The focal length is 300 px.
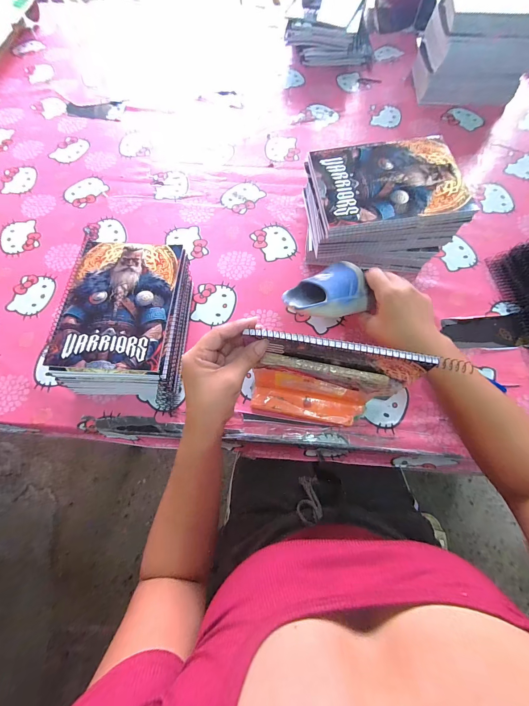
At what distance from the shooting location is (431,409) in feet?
1.416

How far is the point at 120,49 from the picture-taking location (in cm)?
82.1

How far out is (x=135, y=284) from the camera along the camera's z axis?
1.382ft

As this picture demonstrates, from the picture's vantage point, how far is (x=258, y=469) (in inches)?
22.88

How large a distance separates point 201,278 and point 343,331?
10.26 inches

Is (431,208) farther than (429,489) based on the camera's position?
No

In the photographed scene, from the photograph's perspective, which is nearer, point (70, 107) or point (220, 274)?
point (220, 274)

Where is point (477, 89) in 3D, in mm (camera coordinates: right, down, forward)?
(484, -600, 682)

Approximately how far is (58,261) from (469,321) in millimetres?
720

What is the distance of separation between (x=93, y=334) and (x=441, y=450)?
0.493 metres

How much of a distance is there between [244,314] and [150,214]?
0.293 metres

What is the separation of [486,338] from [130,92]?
95.5 centimetres

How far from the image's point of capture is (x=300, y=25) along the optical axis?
69.6 centimetres

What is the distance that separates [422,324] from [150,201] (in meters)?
0.553

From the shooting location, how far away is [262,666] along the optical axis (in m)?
0.179

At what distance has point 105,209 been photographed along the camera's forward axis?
0.596m

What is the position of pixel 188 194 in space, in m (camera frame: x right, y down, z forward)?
(-0.155, -0.321, 0.606)

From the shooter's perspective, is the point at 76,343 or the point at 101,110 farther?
the point at 101,110

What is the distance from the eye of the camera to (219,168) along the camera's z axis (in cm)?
63.6

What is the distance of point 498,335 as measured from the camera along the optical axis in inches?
18.88

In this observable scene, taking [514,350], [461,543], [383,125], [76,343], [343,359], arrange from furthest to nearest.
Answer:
[461,543] → [383,125] → [514,350] → [76,343] → [343,359]

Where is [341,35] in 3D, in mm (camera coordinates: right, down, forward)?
(177, -727, 688)

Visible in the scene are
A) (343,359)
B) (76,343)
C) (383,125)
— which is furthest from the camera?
(383,125)
